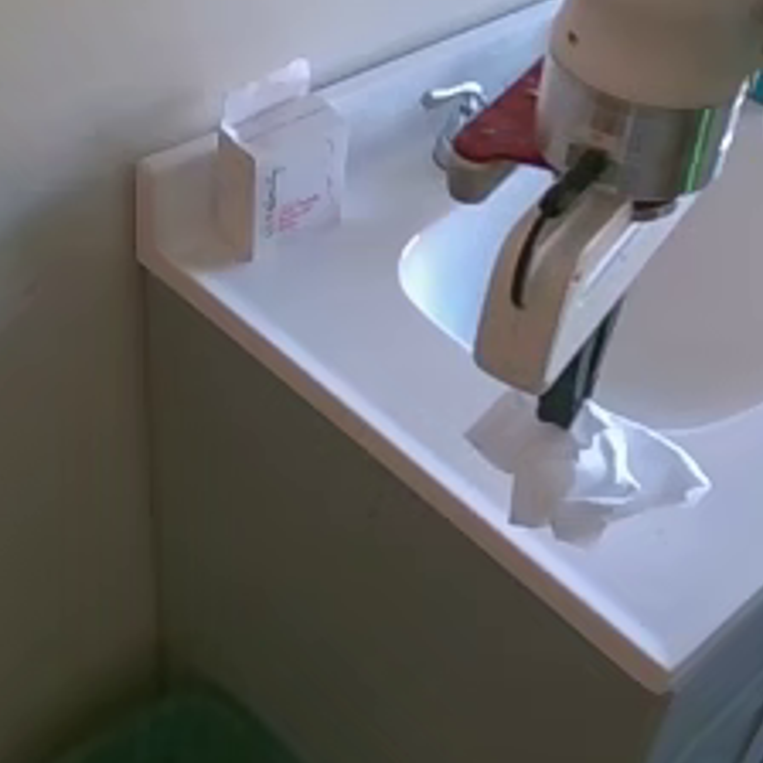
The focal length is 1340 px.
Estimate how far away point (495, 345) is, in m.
0.580
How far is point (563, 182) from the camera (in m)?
0.560
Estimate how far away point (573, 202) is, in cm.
57.0
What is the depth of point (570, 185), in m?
0.559
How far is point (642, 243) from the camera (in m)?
0.654
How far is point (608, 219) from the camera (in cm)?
57.8
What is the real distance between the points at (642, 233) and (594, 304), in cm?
5.1
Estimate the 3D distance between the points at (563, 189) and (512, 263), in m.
0.040
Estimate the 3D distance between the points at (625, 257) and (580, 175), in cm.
7.9
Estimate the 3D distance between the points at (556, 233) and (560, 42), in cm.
7.9
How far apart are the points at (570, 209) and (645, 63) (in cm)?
6.9
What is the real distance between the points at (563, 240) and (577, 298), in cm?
3.7
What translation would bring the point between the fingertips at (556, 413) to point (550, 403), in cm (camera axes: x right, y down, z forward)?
-0.5, -0.6, -1.7
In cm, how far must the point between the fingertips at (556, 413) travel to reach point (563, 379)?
4.2
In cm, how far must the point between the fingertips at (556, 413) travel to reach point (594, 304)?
12.4
